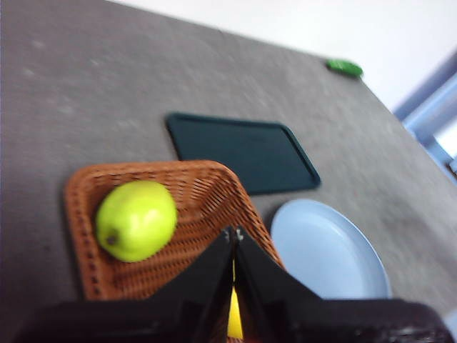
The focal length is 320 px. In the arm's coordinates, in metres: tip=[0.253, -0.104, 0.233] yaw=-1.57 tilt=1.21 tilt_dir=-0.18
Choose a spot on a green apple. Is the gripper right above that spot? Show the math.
Green apple: at (137, 216)
Going straight down, the gripper lands: below the picture
Gap right in the picture: about -0.028 m
Gap up in the picture: about 0.104 m
Picture right, in the arm's axes = (cos(yaw), sin(yaw)) = (cos(-1.57), sin(-1.57)) = (0.001, -1.000)
Picture up, in the arm's axes = (-sin(yaw), cos(yaw)) = (1.000, 0.001)
Move = gap right * picture right + gap up * picture up = -0.028 * (0.001, -1.000) + 0.104 * (1.000, 0.001) = (0.104, 0.028) m
Target = tip + move = (0.253, -0.104) + (0.104, 0.028) = (0.357, -0.076) m
Distance to move = sqrt(0.104^2 + 0.028^2) = 0.108 m
Lined up (within 0.02 m)? 0.108 >= 0.02, so no
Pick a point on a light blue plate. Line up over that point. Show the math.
Light blue plate: at (325, 253)
Going straight down, the gripper lands: below the picture
Gap right in the picture: about 0.262 m
Gap up in the picture: about 0.196 m
Picture right, in the arm's axes = (cos(yaw), sin(yaw)) = (cos(-1.57), sin(-1.57)) = (0.001, -1.000)
Picture up, in the arm's axes = (-sin(yaw), cos(yaw)) = (1.000, 0.001)
Move = gap right * picture right + gap up * picture up = 0.262 * (0.001, -1.000) + 0.196 * (1.000, 0.001) = (0.196, -0.262) m
Target = tip + move = (0.253, -0.104) + (0.196, -0.262) = (0.449, -0.366) m
Distance to move = sqrt(0.196^2 + (-0.262)^2) = 0.327 m
Lined up already (within 0.02 m)? 0.327 >= 0.02, so no
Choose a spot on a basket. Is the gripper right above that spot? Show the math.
Basket: at (213, 201)
Going straight down, the gripper lands: below the picture
Gap right in the picture: about 0.062 m
Gap up in the picture: about 0.196 m
Picture right, in the arm's axes = (cos(yaw), sin(yaw)) = (cos(-1.57), sin(-1.57)) = (0.001, -1.000)
Picture up, in the arm's axes = (-sin(yaw), cos(yaw)) = (1.000, 0.001)
Move = gap right * picture right + gap up * picture up = 0.062 * (0.001, -1.000) + 0.196 * (1.000, 0.001) = (0.196, -0.062) m
Target = tip + move = (0.253, -0.104) + (0.196, -0.062) = (0.449, -0.166) m
Distance to move = sqrt(0.196^2 + (-0.062)^2) = 0.206 m
Lined up (within 0.02 m)? 0.206 >= 0.02, so no
